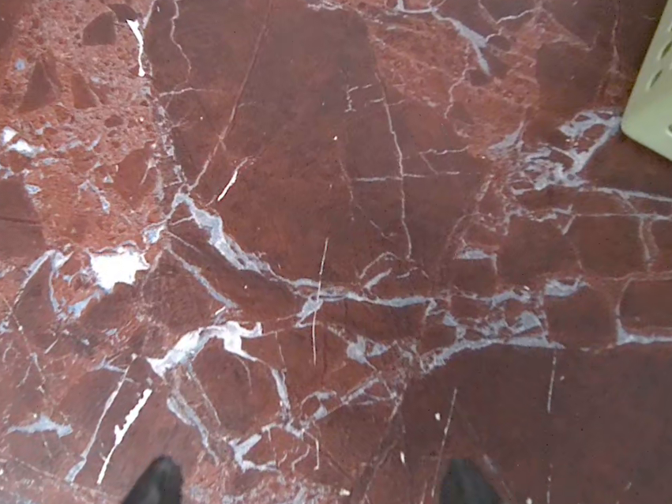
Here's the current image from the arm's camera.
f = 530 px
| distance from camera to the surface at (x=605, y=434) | 214 mm |
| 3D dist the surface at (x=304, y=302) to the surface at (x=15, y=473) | 114 mm |
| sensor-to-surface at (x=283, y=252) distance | 213 mm |
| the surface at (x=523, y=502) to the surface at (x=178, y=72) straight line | 206 mm |
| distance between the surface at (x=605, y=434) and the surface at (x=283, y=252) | 135 mm |
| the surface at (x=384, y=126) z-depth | 227 mm |
